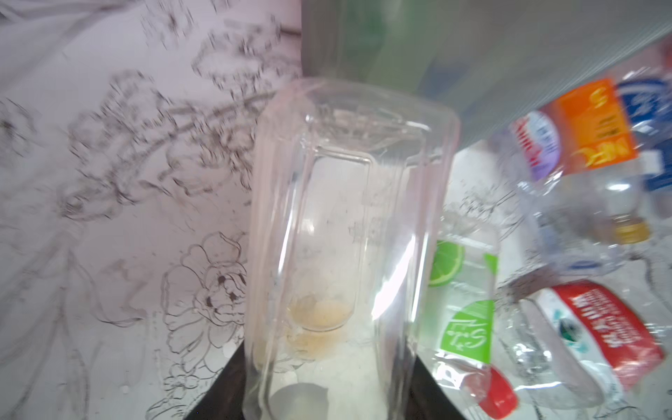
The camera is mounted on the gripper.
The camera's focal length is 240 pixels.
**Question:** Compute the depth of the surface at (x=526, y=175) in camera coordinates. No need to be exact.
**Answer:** 24 centimeters.

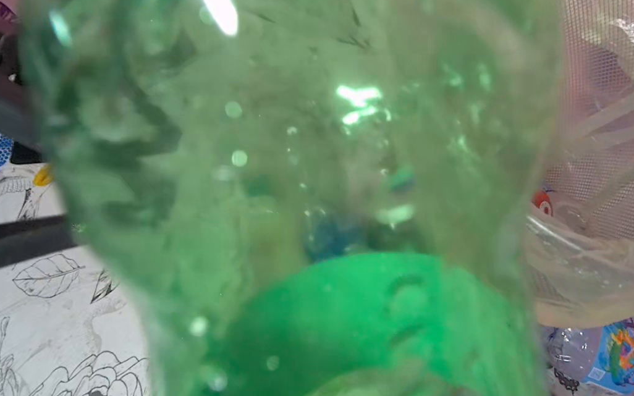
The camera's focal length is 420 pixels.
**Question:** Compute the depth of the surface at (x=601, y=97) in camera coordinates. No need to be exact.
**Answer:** 36 centimeters.

